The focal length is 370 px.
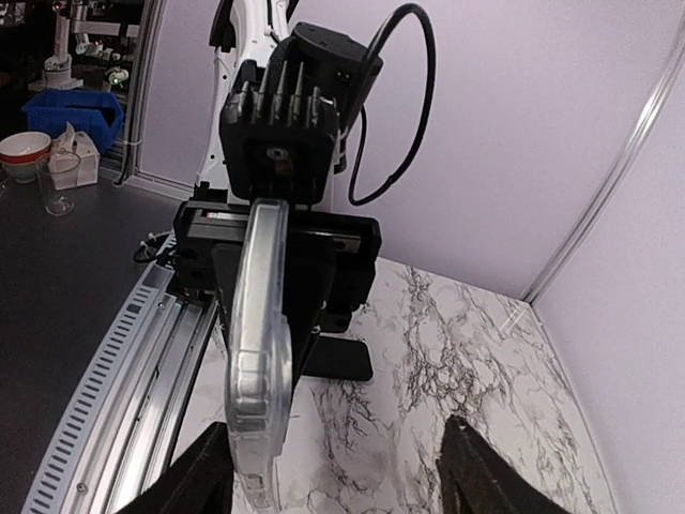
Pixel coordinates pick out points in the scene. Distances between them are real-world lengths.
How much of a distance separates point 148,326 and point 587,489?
74.1 centimetres

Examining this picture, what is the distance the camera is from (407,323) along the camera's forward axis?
63.5 centimetres

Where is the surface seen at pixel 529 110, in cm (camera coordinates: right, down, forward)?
(39.7, -29.1, 64.0)

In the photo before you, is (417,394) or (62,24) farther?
(62,24)

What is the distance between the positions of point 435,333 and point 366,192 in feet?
1.02

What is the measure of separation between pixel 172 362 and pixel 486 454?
0.43m

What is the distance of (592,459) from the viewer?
0.49m

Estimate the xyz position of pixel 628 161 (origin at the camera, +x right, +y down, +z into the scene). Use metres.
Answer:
(0.698, -0.221, 0.660)

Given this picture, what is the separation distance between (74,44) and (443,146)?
1154 millimetres

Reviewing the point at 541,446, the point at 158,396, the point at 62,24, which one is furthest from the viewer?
the point at 62,24

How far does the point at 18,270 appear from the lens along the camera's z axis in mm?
411

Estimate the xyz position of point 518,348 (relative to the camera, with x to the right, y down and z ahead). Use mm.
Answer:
(387, 197, 690)

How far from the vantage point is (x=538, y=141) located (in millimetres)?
677

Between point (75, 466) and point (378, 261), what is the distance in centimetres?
64.6

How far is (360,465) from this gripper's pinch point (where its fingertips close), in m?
0.36

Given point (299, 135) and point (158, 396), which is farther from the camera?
point (158, 396)

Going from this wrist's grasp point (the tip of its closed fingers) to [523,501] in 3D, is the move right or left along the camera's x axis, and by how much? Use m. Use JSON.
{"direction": "right", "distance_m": 0.035}

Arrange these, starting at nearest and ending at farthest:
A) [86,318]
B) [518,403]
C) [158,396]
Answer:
1. [158,396]
2. [86,318]
3. [518,403]

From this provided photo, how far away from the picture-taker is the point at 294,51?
6.81 inches

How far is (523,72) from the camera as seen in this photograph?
59.6 cm

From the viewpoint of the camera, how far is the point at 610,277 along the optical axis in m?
0.66

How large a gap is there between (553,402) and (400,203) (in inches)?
20.36

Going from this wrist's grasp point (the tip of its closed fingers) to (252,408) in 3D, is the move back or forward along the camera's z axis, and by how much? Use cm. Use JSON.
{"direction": "back", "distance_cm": 2.5}

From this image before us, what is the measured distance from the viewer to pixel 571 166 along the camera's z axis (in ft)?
2.31

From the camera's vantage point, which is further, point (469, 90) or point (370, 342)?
point (469, 90)

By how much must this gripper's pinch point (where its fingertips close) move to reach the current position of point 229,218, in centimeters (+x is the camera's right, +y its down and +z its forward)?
(-4.9, -6.8, 7.1)

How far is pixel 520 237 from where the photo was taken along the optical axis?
2.656 ft
